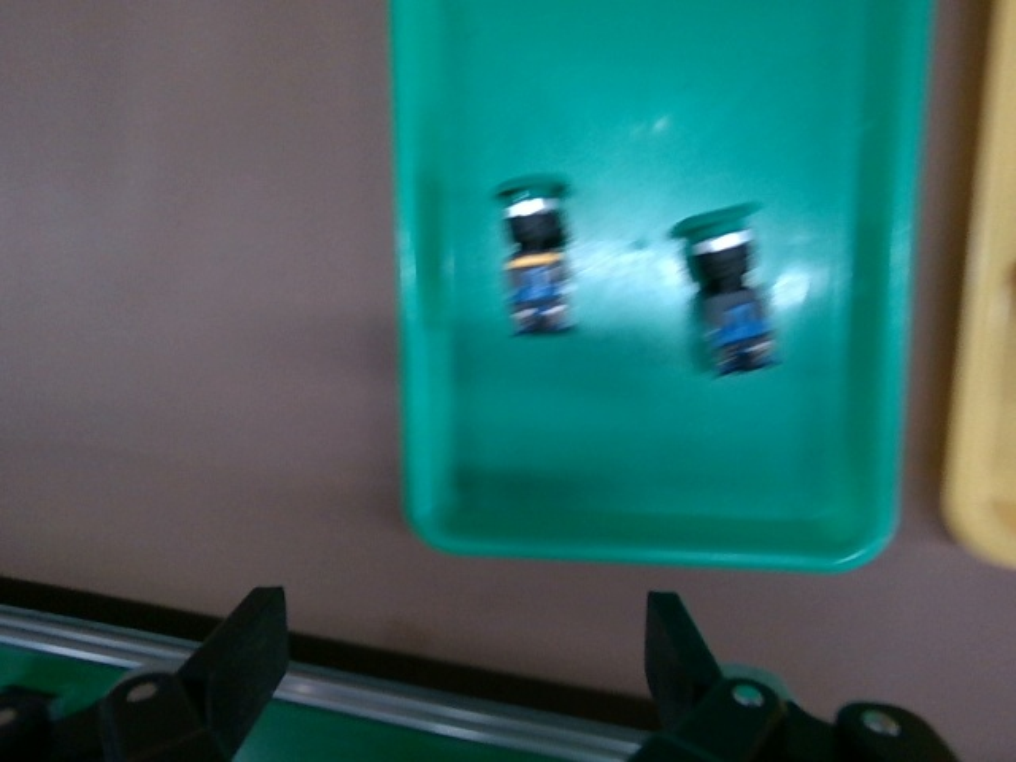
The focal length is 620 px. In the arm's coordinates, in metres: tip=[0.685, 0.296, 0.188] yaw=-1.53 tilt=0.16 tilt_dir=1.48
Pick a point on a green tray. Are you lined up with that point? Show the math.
Green tray: at (588, 443)
Spot straight below the gripper: (543, 457)
Gap right in the picture ≈ 0.025 m
Gap up in the picture ≈ 0.008 m
Picture right, in the arm's axes = (cos(yaw), sin(yaw)) = (cos(-1.53), sin(-1.53)) = (0.041, -0.999)
Picture up, in the arm's axes = (-sin(yaw), cos(yaw)) = (0.999, 0.041)
Move = gap right × picture right + gap up × picture up = 0.025 × (0.041, -0.999) + 0.008 × (0.999, 0.041) = (0.009, -0.025) m
Goal = tip + move = (0.685, 0.296) + (0.009, -0.025) = (0.694, 0.271) m
Length of the move = √(0.009² + (-0.025)²) = 0.027 m
Lined up (within 0.02 m)? 0.027 ≥ 0.02, so no
